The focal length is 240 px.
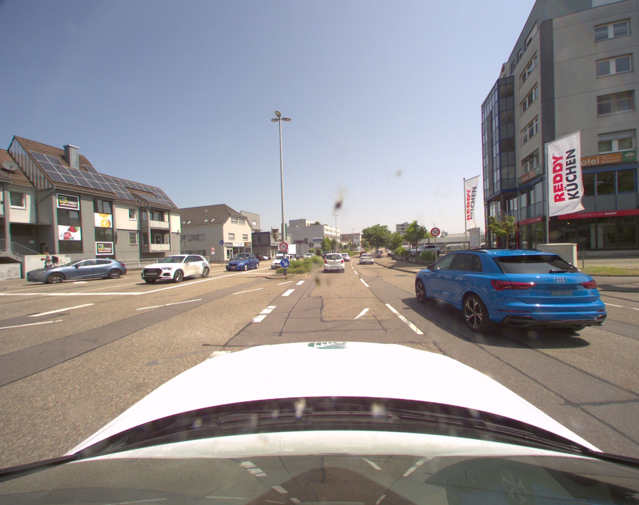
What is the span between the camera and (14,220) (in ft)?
68.9

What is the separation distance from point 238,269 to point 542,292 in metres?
20.7

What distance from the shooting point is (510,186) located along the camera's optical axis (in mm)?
26657

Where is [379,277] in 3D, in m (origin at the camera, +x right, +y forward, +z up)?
(3.50, 15.18, -1.64)

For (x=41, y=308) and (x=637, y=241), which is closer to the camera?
(x=41, y=308)

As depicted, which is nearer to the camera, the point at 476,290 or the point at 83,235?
the point at 476,290

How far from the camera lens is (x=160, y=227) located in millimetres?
32808

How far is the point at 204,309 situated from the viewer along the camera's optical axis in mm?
6749

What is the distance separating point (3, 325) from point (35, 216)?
86.0 feet

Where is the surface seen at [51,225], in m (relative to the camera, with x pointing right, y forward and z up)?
(-24.88, 21.83, 2.33)

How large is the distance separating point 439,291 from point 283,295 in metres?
5.35

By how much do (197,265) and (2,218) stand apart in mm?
19213

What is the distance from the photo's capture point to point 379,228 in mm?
65137

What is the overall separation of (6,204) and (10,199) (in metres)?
0.52

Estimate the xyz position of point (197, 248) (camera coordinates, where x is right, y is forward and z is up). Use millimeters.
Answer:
(-25718, 48600, 564)

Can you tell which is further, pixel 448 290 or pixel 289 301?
pixel 289 301

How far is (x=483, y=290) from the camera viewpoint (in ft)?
14.1

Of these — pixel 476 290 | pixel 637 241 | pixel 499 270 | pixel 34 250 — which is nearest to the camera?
pixel 499 270

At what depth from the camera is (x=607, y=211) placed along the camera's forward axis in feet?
63.5

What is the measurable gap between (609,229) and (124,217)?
51.2 m

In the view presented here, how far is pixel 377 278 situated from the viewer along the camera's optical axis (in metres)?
14.3

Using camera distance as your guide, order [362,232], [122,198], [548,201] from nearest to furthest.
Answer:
[548,201], [122,198], [362,232]

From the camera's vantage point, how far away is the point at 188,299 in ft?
27.3
